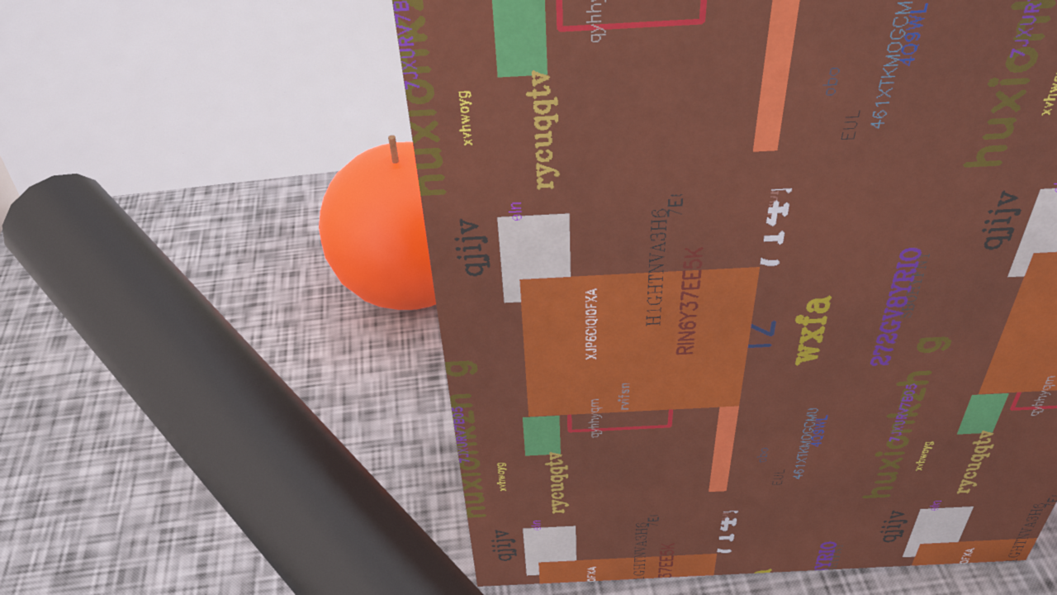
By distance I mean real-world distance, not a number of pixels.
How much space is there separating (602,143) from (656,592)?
6.01 inches

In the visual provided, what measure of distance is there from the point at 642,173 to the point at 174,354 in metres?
0.09

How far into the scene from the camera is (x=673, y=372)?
232 millimetres

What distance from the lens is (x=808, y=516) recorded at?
272 mm

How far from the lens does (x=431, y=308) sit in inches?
14.91

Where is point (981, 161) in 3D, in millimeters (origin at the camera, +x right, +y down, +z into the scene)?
(87, -26, 194)

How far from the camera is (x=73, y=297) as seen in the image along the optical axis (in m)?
0.19

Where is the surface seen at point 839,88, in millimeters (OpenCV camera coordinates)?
(56, -38, 182)

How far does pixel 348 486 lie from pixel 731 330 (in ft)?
0.32

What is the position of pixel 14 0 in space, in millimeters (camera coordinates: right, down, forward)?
(-1089, -629, 2143)

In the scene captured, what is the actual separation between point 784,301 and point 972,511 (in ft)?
0.34

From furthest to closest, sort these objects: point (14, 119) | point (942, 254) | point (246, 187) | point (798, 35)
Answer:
point (14, 119), point (246, 187), point (942, 254), point (798, 35)

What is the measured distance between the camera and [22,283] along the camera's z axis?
1.311 ft

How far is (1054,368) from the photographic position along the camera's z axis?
23.4 centimetres

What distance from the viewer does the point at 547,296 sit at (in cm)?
21.4

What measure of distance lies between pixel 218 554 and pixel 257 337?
0.302ft

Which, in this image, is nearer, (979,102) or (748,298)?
(979,102)

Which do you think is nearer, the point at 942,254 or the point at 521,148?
the point at 521,148

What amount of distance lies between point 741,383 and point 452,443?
0.411ft

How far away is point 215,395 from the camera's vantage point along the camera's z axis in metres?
0.17

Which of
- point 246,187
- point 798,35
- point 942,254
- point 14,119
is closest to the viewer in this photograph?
point 798,35

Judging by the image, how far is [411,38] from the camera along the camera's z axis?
0.17 metres
